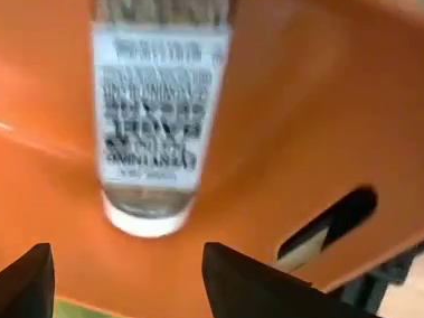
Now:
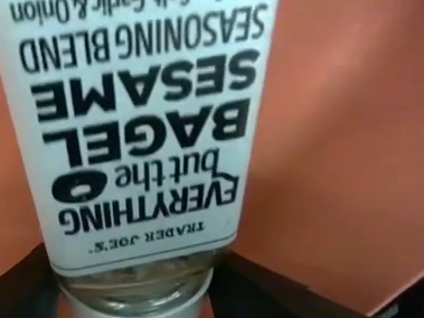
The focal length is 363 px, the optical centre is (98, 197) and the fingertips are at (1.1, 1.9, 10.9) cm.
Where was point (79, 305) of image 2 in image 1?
[110, 203]
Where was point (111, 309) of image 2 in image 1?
[127, 210]
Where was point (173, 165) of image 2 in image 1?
[162, 143]
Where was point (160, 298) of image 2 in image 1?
[153, 211]
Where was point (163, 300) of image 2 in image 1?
[155, 212]
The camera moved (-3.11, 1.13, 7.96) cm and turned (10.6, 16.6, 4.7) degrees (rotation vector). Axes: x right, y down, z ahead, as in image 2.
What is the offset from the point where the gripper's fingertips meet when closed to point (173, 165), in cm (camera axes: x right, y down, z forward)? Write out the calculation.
Same point in image 1: (162, 143)
Lens distortion: small
Without the rotation = (162, 143) rotated by (-10.6, -16.6, -4.7) degrees = (54, 210)
Shift in x = 54 − 173 = -119 px
Pixels from centre = 54 − 98 = -44 px
Depth = (focal length × move right − pixels from centre × move ahead) / shift = (363 × (-3.11) − (-44) × 7.96) / (-119) = (-1128.93 − (-350.24)) / (-119) = -778.69 / (-119) = 6.5 cm
Right of the camera = (x − centre x) × depth / focal length = (173 − 98) × 6.5 / 363 = 1.3 cm
Down from the camera = (y − centre y) × depth / focal length = (165 − 197) × 6.5 / 363 = -0.6 cm
Offset = (right, down, depth) − fingertips = (1.3, -0.6, 6.5) − (1.1, 1.9, 10.9) = (0.2, -2.5, -4.4) cm
Would the fingertips close on that exact spot? no
